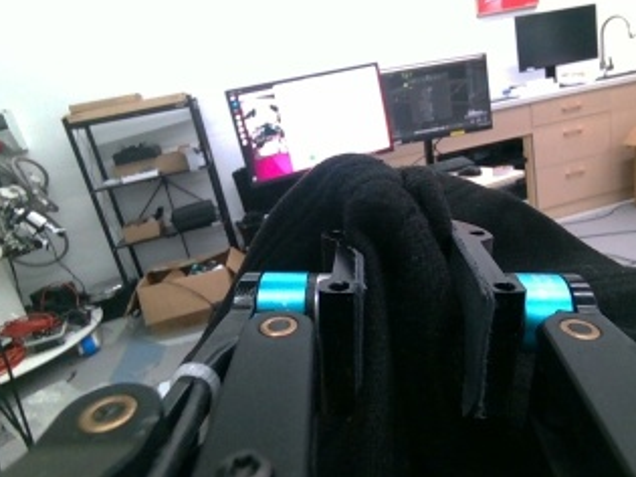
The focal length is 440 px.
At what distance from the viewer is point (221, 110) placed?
2.847 meters

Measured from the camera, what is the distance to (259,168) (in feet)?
5.730

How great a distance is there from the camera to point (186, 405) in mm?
63

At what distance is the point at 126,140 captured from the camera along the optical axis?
2.832 m

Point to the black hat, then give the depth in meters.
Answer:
[408, 269], 0.092 meters

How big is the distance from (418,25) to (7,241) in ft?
8.926

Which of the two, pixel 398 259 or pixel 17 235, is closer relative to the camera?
pixel 398 259

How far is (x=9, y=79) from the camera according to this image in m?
2.692

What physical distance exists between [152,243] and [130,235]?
13.9 centimetres

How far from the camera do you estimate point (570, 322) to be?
0.068 meters

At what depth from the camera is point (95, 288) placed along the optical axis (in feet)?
9.493

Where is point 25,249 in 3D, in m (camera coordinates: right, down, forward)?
(-1.488, 0.057, 2.390)

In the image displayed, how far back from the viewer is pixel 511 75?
304.2 centimetres

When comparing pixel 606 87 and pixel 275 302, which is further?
pixel 606 87

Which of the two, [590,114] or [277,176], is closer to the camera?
[277,176]

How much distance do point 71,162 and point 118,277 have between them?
762 mm

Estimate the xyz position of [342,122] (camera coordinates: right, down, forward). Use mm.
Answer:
(103, -469, 1773)

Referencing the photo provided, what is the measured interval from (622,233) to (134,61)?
310.1cm
